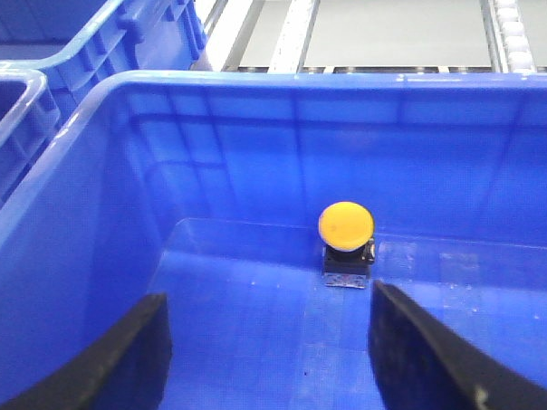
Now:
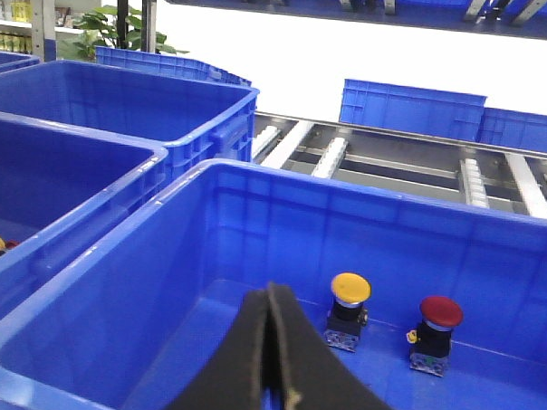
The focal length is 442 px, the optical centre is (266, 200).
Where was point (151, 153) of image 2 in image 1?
[23, 87]
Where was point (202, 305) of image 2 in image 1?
[167, 262]
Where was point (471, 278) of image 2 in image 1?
[516, 174]
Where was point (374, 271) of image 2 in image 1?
[378, 184]
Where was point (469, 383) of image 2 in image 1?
[518, 303]
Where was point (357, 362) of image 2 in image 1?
[370, 303]
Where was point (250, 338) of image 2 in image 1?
on the gripper
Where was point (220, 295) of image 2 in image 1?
[188, 242]
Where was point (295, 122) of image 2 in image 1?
out of view
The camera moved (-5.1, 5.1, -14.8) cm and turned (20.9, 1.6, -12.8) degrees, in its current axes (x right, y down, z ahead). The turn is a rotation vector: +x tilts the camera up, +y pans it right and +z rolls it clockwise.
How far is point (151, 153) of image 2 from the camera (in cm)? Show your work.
In image 1: (23, 87)
Lens distortion: small
Corrected for the turn = (23, 87) rotated by (-20.9, -1.6, 12.8) degrees = (31, 198)
Shift in x = 31 - 151 = -120 px
Pixels from centre = 31 - 266 = -235 px
Depth = (focal length · move right - pixels from centre · move ahead) / shift = (442 · (-5.1) - (-235) · (-14.8)) / (-120) = (-2254.2 - 3478) / (-120) = -5732.2 / (-120) = 47.8 cm
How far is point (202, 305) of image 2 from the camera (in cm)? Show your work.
In image 1: (167, 262)
Lens distortion: small
Corrected for the turn = (167, 262) rotated by (-20.9, -1.6, 12.8) degrees = (109, 414)
Shift in y = 414 - 305 = 109 px
Pixels from centre = 414 - 200 = 214 px
Depth = (focal length · move down - pixels from centre · move ahead) / shift = (442 · 5.1 - 214 · (-14.8)) / 109 = (2254.2 - (-3167.2)) / 109 = 5421.4 / 109 = 49.7 cm
